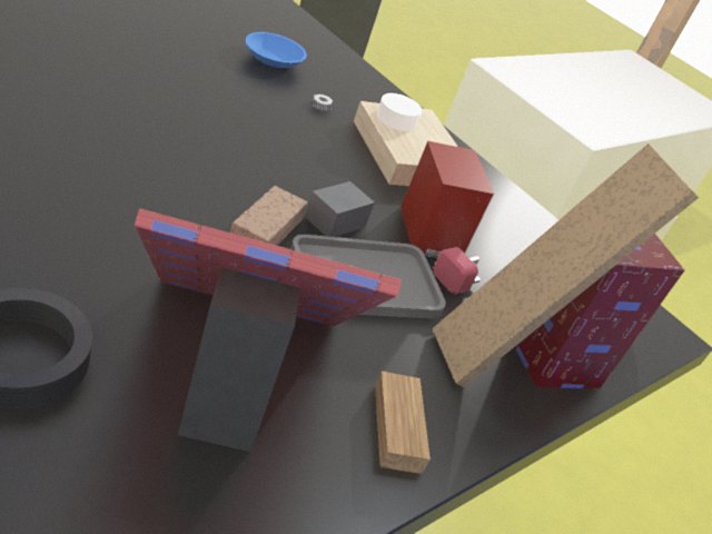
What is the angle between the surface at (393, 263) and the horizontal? ~0 degrees
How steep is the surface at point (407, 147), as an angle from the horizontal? ~0 degrees
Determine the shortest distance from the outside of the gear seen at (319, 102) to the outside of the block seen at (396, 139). ~3.5cm
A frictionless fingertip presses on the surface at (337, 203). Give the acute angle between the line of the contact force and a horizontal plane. ~90 degrees
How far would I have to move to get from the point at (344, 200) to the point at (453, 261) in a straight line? ~13.2cm
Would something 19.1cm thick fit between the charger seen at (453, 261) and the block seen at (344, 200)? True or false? false
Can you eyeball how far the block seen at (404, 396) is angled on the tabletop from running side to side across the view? ~88 degrees
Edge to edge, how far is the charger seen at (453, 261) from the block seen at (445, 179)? ~1.7cm
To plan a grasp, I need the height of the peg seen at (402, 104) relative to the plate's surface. ~2.3cm
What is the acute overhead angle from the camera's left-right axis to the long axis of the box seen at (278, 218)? ~67 degrees
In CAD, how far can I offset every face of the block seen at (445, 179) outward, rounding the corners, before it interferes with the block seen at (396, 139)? ~4.5cm
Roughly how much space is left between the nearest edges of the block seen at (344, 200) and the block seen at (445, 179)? ~5.1cm
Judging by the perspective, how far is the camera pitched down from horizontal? ~36 degrees
